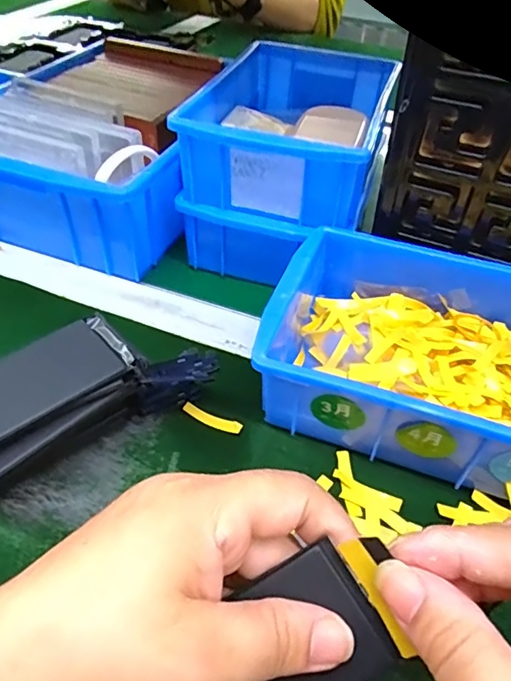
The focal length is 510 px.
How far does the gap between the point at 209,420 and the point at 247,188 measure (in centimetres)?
15.9

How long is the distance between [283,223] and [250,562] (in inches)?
9.70

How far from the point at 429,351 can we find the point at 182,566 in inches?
8.55

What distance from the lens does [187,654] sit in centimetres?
12.6

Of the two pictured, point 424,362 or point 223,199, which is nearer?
point 424,362

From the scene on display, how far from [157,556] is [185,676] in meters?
0.03

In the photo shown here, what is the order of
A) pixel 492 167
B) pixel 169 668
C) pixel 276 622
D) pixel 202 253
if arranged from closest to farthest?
pixel 169 668, pixel 276 622, pixel 492 167, pixel 202 253

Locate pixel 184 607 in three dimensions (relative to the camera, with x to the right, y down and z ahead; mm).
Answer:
(-18, 69, 131)

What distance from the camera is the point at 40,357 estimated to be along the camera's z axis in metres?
0.25

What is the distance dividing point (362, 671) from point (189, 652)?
6.4 cm

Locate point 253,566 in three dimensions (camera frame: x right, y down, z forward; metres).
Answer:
(-0.001, 0.073, 0.163)

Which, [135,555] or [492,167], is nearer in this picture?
[135,555]

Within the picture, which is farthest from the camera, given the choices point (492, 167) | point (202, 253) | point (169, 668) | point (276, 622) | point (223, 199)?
point (202, 253)

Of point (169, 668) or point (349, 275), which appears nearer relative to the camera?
point (169, 668)

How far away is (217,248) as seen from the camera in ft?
1.30

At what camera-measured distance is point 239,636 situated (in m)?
0.14

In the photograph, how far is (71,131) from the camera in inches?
15.58

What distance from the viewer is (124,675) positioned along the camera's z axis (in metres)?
0.12

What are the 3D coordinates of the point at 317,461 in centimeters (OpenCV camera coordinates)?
(3.5, 6.8, 28.7)

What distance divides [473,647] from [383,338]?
210 mm

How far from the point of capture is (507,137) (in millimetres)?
270

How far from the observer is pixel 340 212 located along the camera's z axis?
0.34 metres

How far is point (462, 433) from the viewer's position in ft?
0.81
